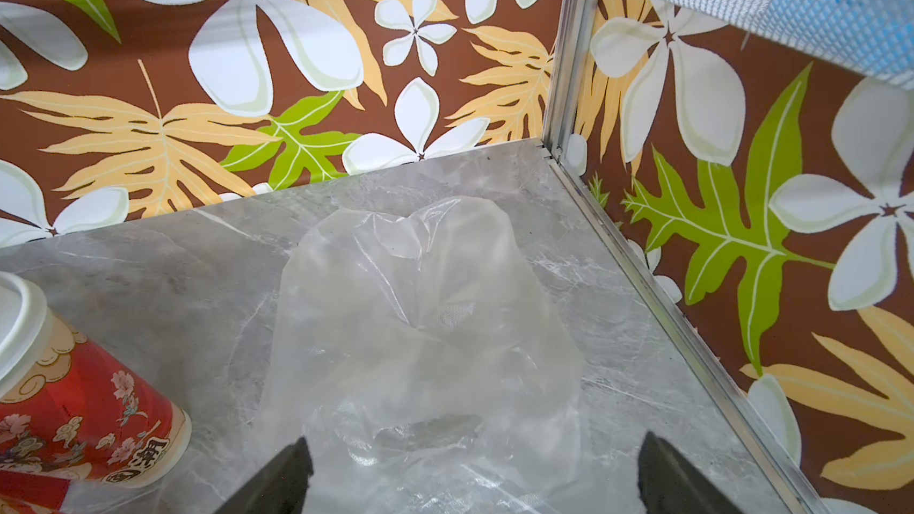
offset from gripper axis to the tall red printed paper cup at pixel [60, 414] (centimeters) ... left: 23.5 and down: 8.1
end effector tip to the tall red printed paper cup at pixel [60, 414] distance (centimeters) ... 26.3
